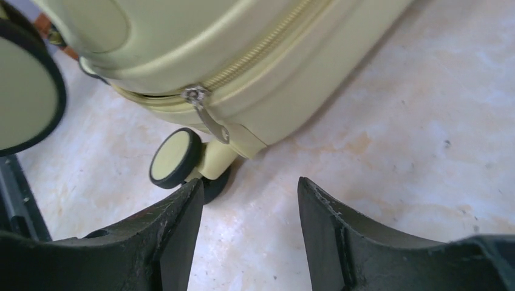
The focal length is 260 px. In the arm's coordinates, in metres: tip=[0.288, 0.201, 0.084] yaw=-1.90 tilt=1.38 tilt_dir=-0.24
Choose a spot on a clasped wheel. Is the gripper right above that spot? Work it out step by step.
Clasped wheel: pixel (186, 160)
Where the gripper would land: (290, 212)
Error right in the image ≈ -0.064 m
Error up in the image ≈ 0.034 m
Image right, in the arm's axes = (cos(yaw), sin(yaw)) = (cos(-1.90), sin(-1.90)) = (-0.323, -0.946)
Image up, in the arm's axes = (-sin(yaw), cos(yaw)) = (0.946, -0.323)
Move = error right × image right + error up × image up = -0.064 × (-0.323, -0.946) + 0.034 × (0.946, -0.323) = (0.053, 0.050) m
New position = tip + move = (0.288, 0.201) + (0.053, 0.050) = (0.341, 0.251) m
Length of the move = √(0.053² + 0.050²) = 0.073 m
Lined up (within 0.02 m)? 0.073 ≥ 0.02, so no
